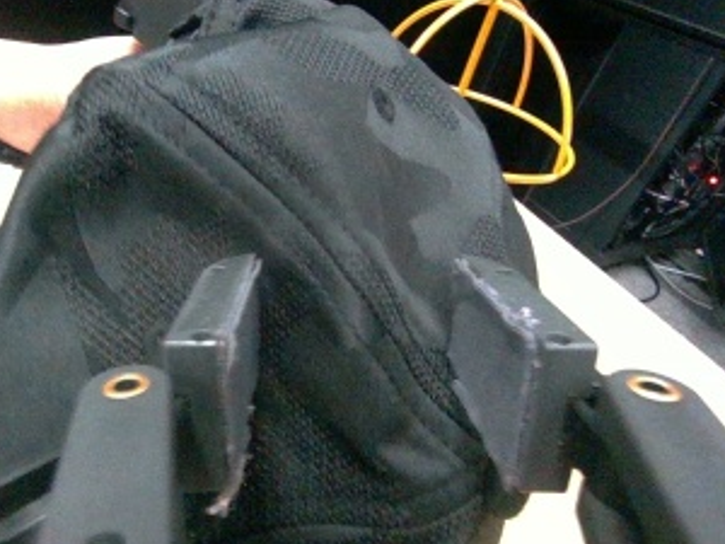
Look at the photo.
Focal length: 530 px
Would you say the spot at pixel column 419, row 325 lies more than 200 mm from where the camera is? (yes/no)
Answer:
No
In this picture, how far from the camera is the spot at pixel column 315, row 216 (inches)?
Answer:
Looks like 5 in.
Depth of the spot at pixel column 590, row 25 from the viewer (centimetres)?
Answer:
Approximately 141 cm.
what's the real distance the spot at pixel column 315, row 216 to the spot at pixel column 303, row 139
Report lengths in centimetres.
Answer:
It's about 2 cm.
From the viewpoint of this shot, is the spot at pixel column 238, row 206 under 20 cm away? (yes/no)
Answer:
Yes
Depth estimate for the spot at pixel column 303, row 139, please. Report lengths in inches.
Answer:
Maybe 5 in.
